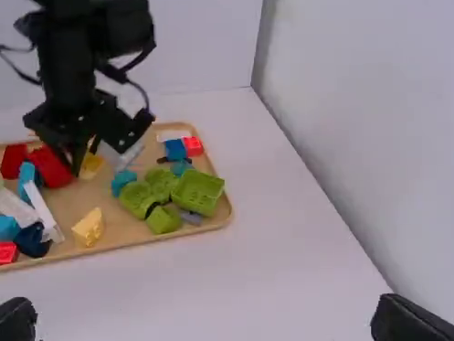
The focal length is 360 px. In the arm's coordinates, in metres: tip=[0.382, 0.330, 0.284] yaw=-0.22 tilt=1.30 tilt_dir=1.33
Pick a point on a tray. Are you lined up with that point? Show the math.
Tray: pixel (114, 244)
Where the gripper would land, going straight down: below the image
Gap right in the image ≈ -0.104 m
Gap up in the image ≈ 0.263 m
Image right, in the arm's axes = (cos(yaw), sin(yaw)) = (cos(-0.22), sin(-0.22)) = (0.976, -0.218)
Image up, in the arm's axes = (-sin(yaw), cos(yaw)) = (0.218, 0.976)
Move = gap right · image right + gap up · image up = -0.104 · (0.976, -0.218) + 0.263 · (0.218, 0.976) = (-0.044, 0.279) m
Goal = tip + move = (0.382, 0.330) + (-0.044, 0.279) = (0.338, 0.609) m
Distance to move = √((-0.044)² + 0.279²) = 0.282 m
Lined up (within 0.02 m)? 0.282 ≥ 0.02, so no
